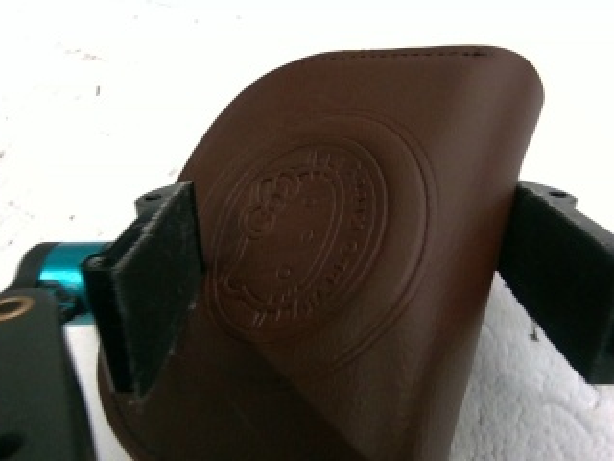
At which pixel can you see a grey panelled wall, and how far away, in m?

No grey panelled wall in view, so I can't say.

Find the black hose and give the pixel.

I'd need a view that shows the black hose, and this one doesn't.

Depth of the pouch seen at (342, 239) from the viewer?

0.09 m

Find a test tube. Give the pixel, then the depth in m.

I'd need a view that shows the test tube, and this one doesn't.

